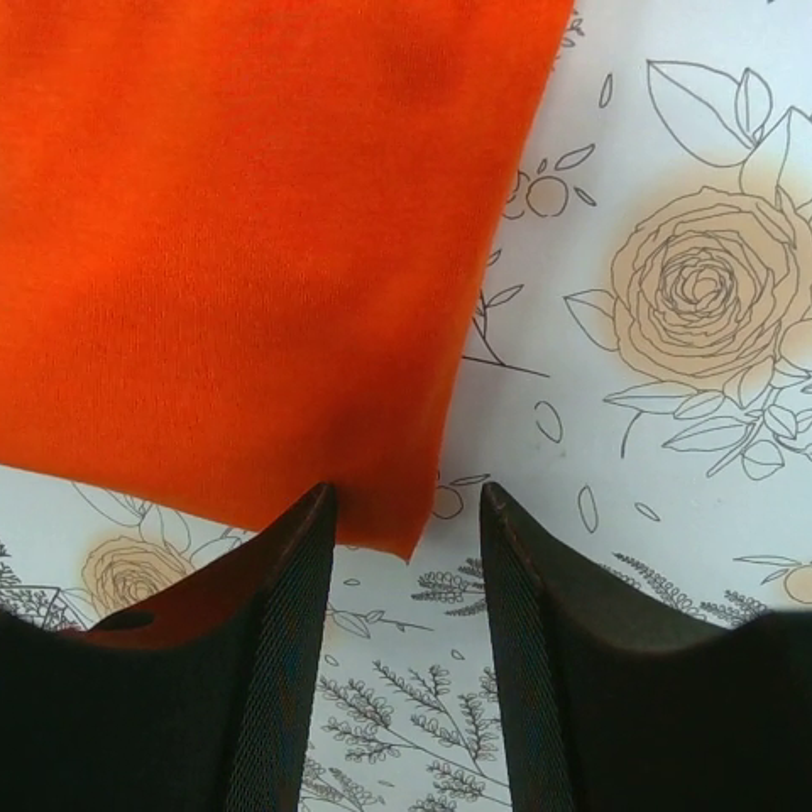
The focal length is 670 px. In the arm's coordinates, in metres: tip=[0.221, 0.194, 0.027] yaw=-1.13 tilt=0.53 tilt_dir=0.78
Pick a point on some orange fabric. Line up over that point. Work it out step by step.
Orange fabric: pixel (180, 235)
Where the gripper would land: (413, 480)
Error right in the image ≈ -0.050 m
Error up in the image ≈ 0.056 m
Image right, in the arm's axes = (cos(yaw), sin(yaw)) = (cos(-1.13), sin(-1.13)) = (0.427, -0.904)
Image up, in the arm's axes = (-sin(yaw), cos(yaw)) = (0.904, 0.427)
Move = error right × image right + error up × image up = -0.050 × (0.427, -0.904) + 0.056 × (0.904, 0.427) = (0.029, 0.069) m
Target = tip + move = (0.221, 0.194) + (0.029, 0.069) = (0.250, 0.263) m
Distance to move = √(0.029² + 0.069²) = 0.075 m
Lined up before moving (within 0.02 m)? 0.075 ≥ 0.02, so no
